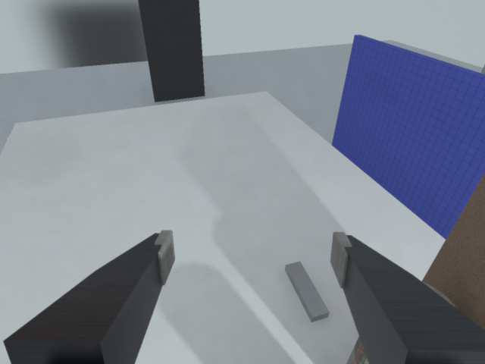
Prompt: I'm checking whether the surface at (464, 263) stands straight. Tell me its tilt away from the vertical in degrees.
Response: about 0 deg

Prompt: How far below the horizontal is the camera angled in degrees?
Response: about 36 deg

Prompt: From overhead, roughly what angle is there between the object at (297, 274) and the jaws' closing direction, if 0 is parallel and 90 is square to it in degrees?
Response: about 71 deg

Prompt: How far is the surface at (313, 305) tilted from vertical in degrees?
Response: about 90 deg

